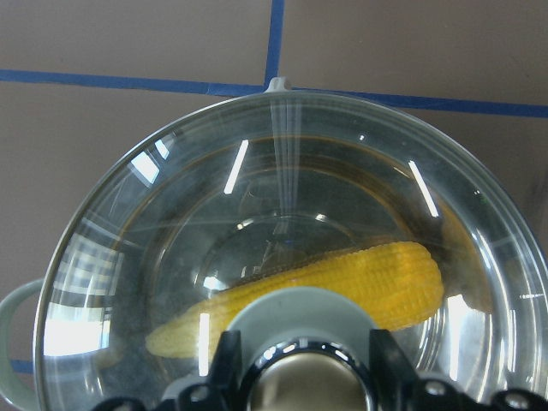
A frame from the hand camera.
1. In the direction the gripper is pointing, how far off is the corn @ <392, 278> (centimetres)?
6.4 cm.
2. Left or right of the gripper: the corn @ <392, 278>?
Right.
